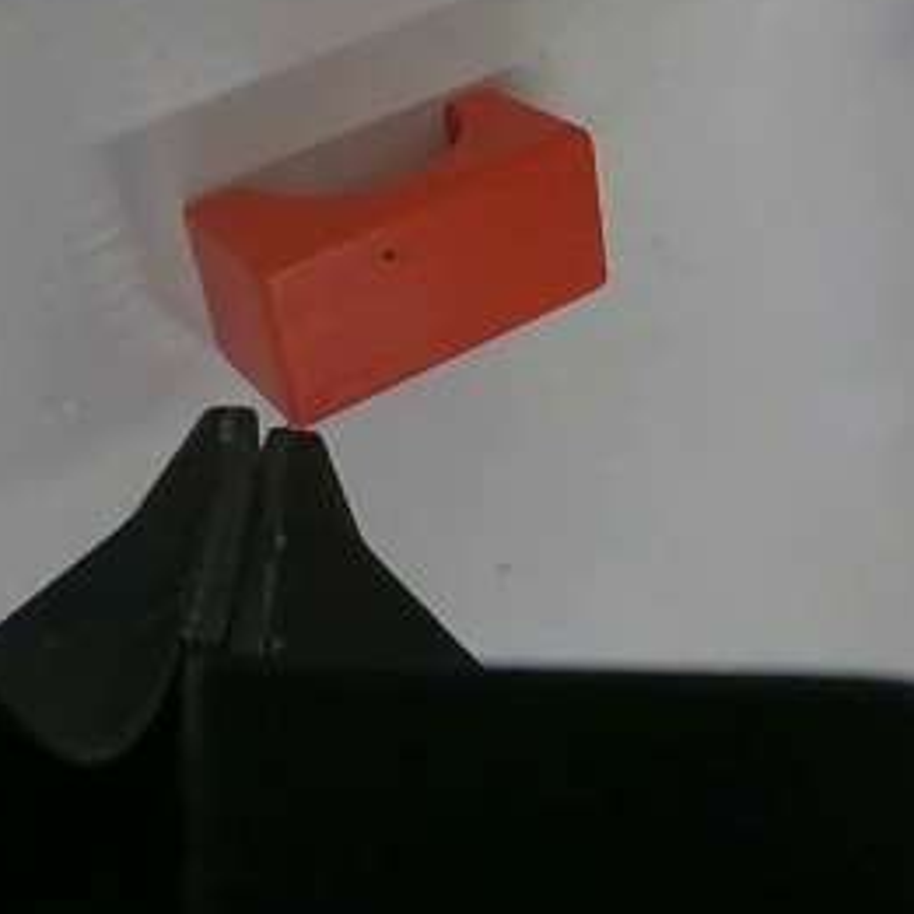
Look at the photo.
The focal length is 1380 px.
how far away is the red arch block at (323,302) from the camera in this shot ~204 mm
